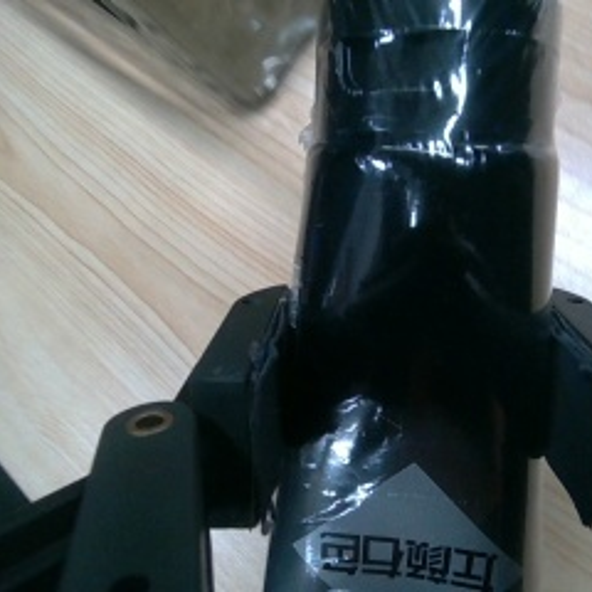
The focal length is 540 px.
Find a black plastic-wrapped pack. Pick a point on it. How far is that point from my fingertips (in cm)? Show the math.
Where the fingertips would meet: at (404, 326), depth ≈ 11.2 cm
Black plastic-wrapped pack: at (415, 400), depth ≈ 7.6 cm
Ahead = object depth - fingertip depth = 7.6 - 11.2 = -3.6 cm
Right of the fingertips ≈ -0.1 cm
Down from the fingertips ≈ 0.8 cm
Straight-line distance = sqrt(ahead^2 + right^2 + down^2) = sqrt((-3.6)^2 + (-0.1)^2 + 0.8^2) = 3.7 cm
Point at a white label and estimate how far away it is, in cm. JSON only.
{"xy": [403, 546], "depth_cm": 7.4}
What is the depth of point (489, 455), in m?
0.076
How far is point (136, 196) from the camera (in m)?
0.211
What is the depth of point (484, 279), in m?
0.076
